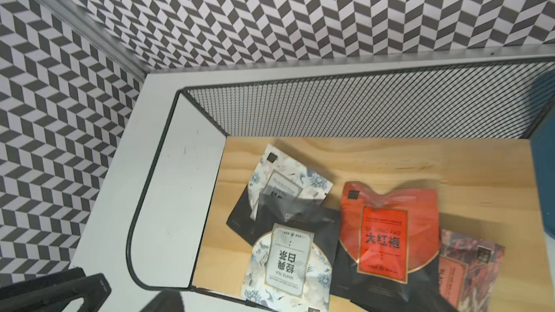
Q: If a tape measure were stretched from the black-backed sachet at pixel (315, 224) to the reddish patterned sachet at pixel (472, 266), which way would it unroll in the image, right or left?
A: Right
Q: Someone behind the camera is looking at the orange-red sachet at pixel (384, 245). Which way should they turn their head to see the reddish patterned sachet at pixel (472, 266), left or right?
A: Right
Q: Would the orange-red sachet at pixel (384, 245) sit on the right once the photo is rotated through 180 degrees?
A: No
